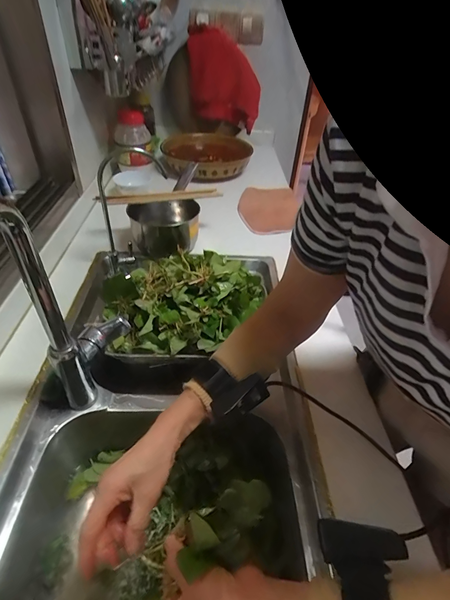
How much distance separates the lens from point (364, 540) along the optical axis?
0.29m

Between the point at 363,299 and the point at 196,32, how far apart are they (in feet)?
3.93

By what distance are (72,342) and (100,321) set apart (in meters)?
0.21

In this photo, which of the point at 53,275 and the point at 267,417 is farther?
the point at 53,275

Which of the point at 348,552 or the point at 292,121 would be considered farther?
the point at 292,121

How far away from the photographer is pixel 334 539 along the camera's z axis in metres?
0.30

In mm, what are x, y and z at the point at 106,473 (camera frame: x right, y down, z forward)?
(-128, 187, 359)

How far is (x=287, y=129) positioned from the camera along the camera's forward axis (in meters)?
1.46

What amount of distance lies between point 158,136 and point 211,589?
1.44m

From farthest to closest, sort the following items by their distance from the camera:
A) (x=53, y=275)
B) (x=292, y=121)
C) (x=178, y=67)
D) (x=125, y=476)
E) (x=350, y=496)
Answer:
(x=292, y=121)
(x=178, y=67)
(x=53, y=275)
(x=350, y=496)
(x=125, y=476)

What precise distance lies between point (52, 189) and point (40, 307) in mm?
530

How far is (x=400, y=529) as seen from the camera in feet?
1.29

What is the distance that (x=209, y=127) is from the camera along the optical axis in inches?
47.42

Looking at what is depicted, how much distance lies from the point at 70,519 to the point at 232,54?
1.37m

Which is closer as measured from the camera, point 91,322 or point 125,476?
point 125,476

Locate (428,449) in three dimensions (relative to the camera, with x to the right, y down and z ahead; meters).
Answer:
(0.258, 0.189, 0.421)

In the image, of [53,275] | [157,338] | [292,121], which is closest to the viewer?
[157,338]

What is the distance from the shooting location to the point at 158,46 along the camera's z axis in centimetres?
110.3

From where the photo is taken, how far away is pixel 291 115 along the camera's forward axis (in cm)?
144.3

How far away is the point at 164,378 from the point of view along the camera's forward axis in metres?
0.79

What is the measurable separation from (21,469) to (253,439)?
335 millimetres

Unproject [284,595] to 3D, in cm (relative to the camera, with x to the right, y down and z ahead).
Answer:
(5.0, 25.1, 28.2)

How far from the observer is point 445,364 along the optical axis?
264 mm
